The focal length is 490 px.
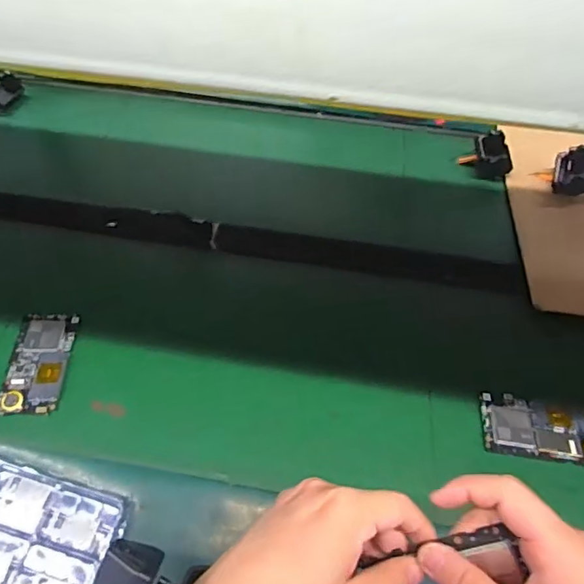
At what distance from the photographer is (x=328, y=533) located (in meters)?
0.274

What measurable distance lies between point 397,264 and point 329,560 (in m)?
0.437

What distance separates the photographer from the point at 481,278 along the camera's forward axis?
61.4 cm

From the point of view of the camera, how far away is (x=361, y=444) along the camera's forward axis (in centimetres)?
52.8

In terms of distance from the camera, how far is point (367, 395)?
556 millimetres

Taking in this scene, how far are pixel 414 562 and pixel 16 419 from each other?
0.413 metres

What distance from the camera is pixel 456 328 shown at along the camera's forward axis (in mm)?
624

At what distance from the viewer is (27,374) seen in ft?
1.761

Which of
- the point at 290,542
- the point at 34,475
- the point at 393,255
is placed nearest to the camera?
the point at 290,542

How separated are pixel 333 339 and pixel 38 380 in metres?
0.366

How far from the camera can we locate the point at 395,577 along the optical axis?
300 mm

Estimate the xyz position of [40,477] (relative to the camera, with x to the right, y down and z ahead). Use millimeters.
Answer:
(-239, 177, 461)

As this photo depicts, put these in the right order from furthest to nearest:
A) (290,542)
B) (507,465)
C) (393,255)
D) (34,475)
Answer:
(393,255) > (507,465) > (34,475) > (290,542)

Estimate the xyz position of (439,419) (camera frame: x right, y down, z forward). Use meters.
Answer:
(0.158, 0.137, 0.541)

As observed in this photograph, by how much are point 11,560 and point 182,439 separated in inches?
6.99

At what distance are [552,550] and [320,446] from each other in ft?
0.921

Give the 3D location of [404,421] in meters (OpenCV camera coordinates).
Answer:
(0.119, 0.138, 0.536)

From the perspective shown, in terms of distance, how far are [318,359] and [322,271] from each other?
12.1cm

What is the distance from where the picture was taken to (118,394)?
21.22 inches

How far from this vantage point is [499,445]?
0.523 m

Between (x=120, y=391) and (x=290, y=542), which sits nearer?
(x=290, y=542)

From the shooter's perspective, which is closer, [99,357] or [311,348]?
[99,357]

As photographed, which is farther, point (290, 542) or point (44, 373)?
point (44, 373)
